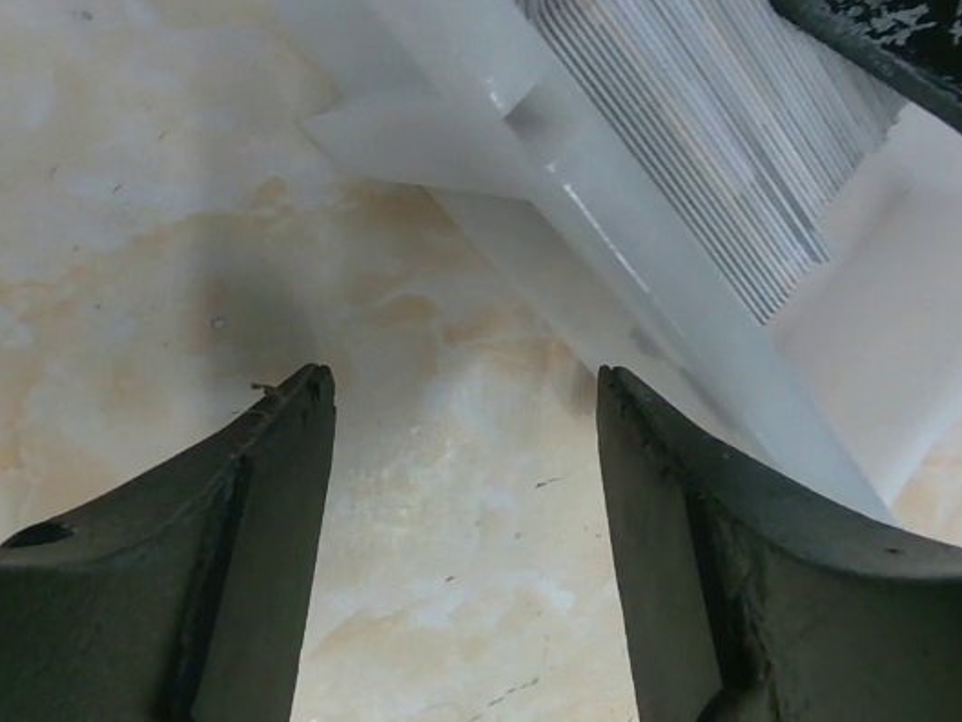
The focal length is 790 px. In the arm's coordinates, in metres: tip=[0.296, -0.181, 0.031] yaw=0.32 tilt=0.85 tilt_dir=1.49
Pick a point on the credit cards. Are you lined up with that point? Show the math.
Credit cards: at (716, 66)
Going straight down, the gripper lands at: (428, 368)
Error right in the image: about 0.007 m
Error up in the image: about 0.051 m
Image right, in the arm's axes = (cos(yaw), sin(yaw)) = (cos(0.32), sin(0.32)) = (0.949, 0.315)
Image up, in the arm's axes = (-sin(yaw), cos(yaw)) = (-0.315, 0.949)
Move = error right * image right + error up * image up = 0.007 * (0.949, 0.315) + 0.051 * (-0.315, 0.949) = (-0.009, 0.051) m
Target = tip + move = (0.296, -0.181) + (-0.009, 0.051) = (0.287, -0.130) m
Distance to move = sqrt((-0.009)^2 + 0.051^2) = 0.052 m
Lined up (within 0.02 m)? 0.052 >= 0.02, so no
